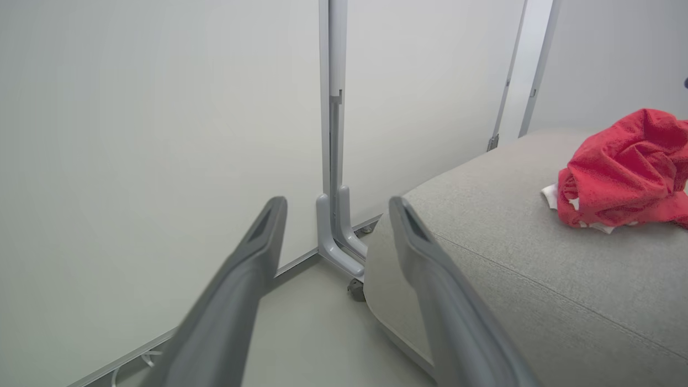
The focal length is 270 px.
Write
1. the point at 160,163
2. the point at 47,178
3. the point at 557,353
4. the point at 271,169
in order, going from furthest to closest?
the point at 271,169 → the point at 160,163 → the point at 47,178 → the point at 557,353

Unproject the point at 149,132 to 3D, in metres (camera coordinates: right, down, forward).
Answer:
(-0.304, -0.095, 0.412)

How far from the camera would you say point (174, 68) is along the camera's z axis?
0.405 metres

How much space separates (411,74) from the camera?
80.9 cm

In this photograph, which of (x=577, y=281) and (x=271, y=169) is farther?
(x=271, y=169)

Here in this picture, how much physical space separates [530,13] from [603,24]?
307mm

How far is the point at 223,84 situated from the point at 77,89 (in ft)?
0.646

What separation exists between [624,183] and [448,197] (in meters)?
0.227

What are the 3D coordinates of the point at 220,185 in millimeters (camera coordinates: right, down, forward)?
(-240, -15, 522)

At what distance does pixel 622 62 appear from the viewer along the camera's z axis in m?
0.975

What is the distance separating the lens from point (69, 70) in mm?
326

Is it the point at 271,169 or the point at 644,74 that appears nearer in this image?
the point at 271,169

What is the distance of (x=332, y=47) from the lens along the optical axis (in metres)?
0.593

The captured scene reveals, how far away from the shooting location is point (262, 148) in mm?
556

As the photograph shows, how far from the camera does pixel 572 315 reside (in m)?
0.285

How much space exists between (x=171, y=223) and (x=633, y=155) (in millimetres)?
699

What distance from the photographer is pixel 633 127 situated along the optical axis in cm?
32.4

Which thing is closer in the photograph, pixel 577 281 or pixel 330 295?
pixel 577 281

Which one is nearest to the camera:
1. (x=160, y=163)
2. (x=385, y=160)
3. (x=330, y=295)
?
(x=160, y=163)

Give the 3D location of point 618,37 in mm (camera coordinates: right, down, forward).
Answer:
(1067, -606, 952)

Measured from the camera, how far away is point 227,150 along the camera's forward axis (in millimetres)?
508

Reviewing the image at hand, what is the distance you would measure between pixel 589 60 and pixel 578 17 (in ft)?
0.599
